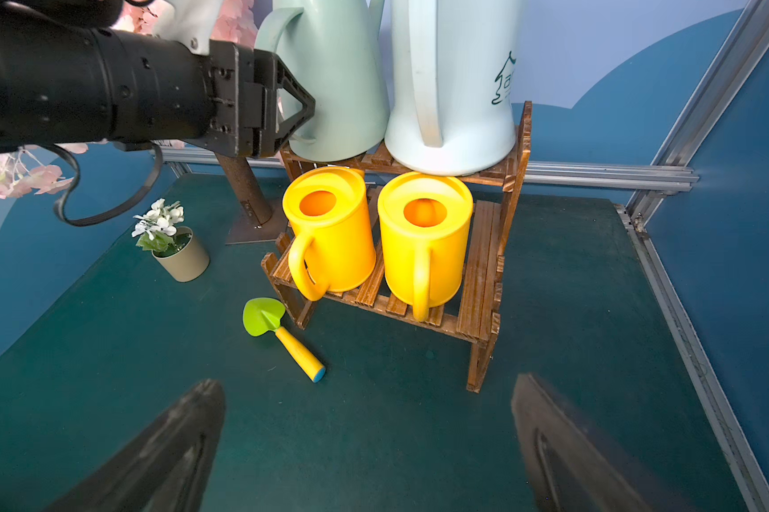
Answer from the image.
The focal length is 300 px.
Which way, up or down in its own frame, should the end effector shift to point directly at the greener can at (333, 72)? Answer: up
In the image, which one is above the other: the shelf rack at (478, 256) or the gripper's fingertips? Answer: the shelf rack at (478, 256)
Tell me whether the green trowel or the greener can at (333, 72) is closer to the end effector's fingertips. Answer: the greener can
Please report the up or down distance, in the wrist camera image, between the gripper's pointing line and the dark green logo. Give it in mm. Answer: up by 80 mm
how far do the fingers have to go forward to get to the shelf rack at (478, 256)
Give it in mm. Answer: 274 mm
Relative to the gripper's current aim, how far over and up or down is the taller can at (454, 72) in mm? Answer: right by 84 mm / up by 88 mm
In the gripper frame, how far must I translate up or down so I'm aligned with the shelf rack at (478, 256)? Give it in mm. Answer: down by 111 mm
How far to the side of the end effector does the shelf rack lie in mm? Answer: right by 159 mm
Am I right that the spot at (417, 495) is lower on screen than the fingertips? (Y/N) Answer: Y
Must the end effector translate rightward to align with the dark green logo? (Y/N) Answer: Y
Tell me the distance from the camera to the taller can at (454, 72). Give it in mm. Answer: 257 mm
